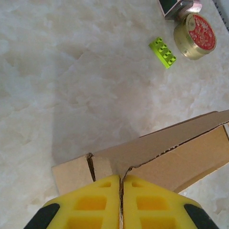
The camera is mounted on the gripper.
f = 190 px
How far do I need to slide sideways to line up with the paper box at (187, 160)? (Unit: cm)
5.6 cm right.

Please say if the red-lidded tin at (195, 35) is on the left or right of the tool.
right

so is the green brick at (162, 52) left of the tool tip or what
No.

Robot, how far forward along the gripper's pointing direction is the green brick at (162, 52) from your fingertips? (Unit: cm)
Still 34.0 cm.

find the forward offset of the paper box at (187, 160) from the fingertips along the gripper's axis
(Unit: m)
About 0.057 m.

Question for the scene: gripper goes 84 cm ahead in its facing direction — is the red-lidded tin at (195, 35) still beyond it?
No.

